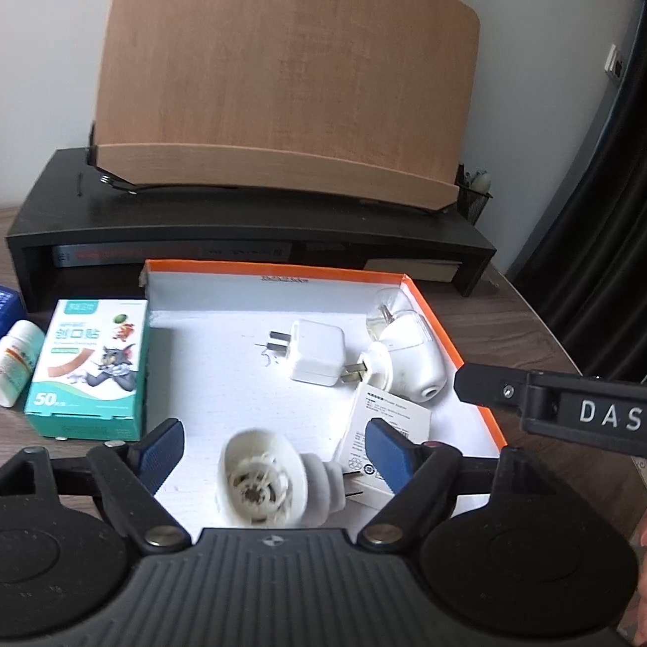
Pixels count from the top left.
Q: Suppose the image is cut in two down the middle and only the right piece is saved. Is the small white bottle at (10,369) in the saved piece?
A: no
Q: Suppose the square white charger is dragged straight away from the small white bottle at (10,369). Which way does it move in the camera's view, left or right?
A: right
